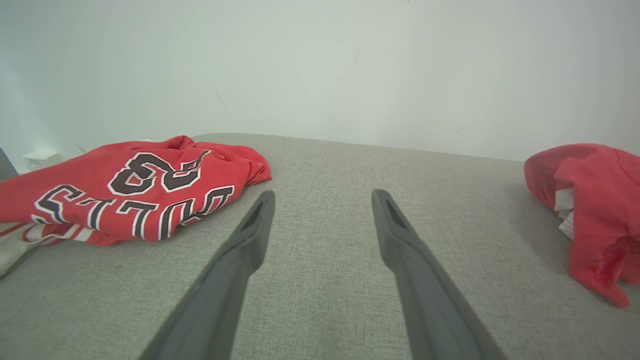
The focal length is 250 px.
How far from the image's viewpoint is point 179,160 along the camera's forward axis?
11.69 inches

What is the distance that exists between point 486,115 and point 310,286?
583mm

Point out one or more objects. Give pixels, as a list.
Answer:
- garment (595,199)

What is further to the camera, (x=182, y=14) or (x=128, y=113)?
(x=128, y=113)

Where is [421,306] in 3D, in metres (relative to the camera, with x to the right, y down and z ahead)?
(0.028, 0.032, 0.066)

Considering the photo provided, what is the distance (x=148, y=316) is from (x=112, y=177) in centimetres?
14.6

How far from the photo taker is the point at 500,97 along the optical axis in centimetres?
52.3

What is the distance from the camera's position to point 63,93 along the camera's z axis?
0.596m

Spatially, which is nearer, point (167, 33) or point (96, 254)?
point (96, 254)

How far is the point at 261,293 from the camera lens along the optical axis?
187mm

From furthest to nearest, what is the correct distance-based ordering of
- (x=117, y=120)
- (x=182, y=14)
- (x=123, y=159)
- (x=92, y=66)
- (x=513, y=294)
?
1. (x=117, y=120)
2. (x=92, y=66)
3. (x=182, y=14)
4. (x=123, y=159)
5. (x=513, y=294)

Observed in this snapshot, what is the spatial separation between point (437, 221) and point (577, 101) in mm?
571

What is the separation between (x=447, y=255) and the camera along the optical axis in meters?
0.221

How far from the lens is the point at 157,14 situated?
1.613 feet

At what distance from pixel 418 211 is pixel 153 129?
2.250 ft

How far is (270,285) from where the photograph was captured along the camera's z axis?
193mm

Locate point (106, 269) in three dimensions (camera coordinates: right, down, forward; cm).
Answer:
(-18.2, 6.7, 19.9)

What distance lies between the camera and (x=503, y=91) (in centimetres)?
51.6
